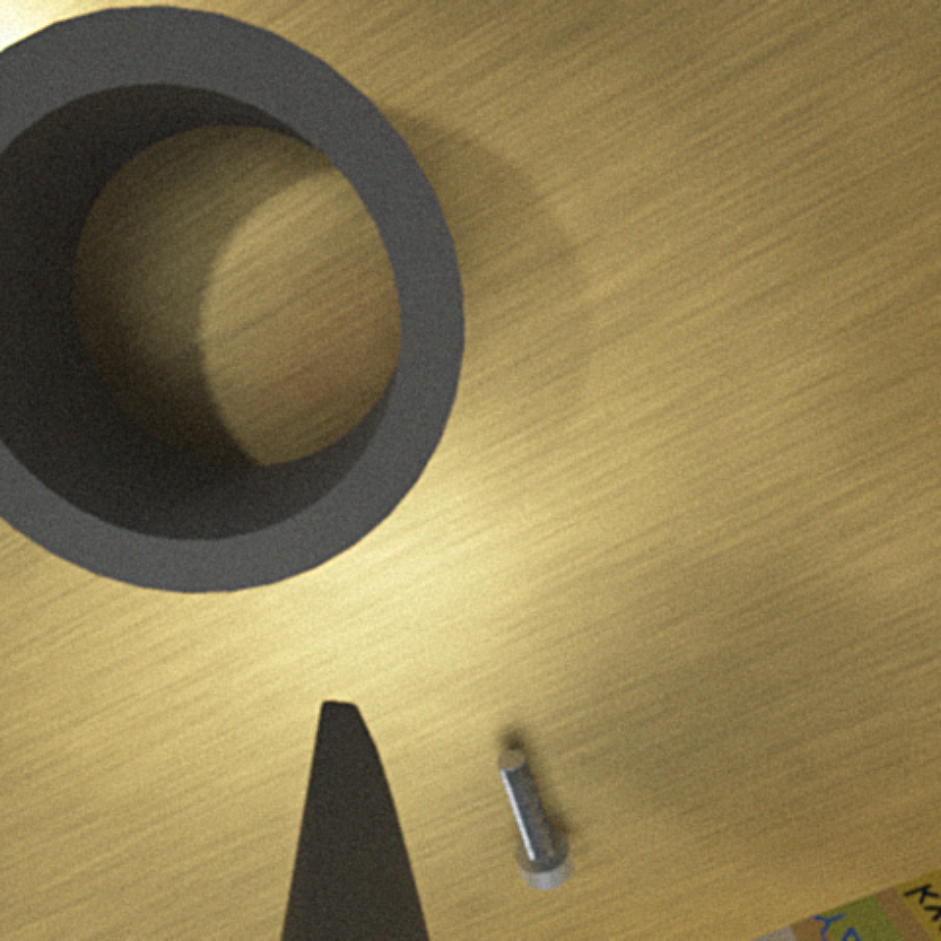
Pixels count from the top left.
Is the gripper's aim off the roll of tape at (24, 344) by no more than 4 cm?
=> no
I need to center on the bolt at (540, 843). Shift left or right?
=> right
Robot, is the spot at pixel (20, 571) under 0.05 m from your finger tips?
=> no
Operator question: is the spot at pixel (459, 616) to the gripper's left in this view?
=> no
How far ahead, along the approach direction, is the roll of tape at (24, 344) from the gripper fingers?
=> 0.055 m
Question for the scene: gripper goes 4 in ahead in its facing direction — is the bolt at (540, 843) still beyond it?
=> no
